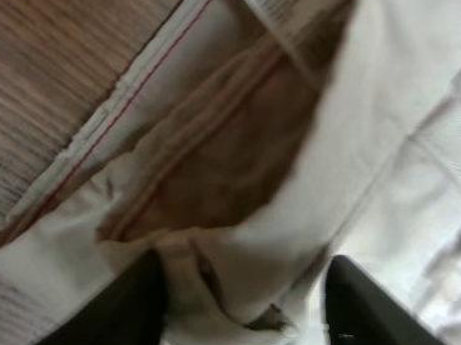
Q: What's the depth of the cloth at (452, 169) in this frame?
(A) 14.5 cm (B) 26.7 cm
A: (A)
Q: Sighting down the gripper, is the cloth at (452, 169) within 4 cm of that line?
(A) No (B) Yes
A: (A)
